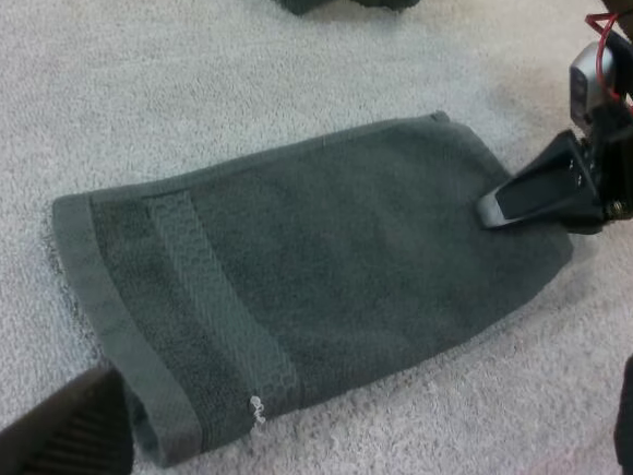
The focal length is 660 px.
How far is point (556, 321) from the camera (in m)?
0.44
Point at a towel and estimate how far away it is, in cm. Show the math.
Position in the image: (308, 278)
Opposite edges: (273, 150), (370, 382)
Apparent size = √((370 - 273)² + (382 - 150)²) = 251 px
Actual size ≈ 14.6 cm
Distance = focal length × actual size / apparent size = 660 × 14.6 / 251 = 38.4 cm
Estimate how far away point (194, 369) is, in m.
0.32
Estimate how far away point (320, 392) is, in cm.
34.2
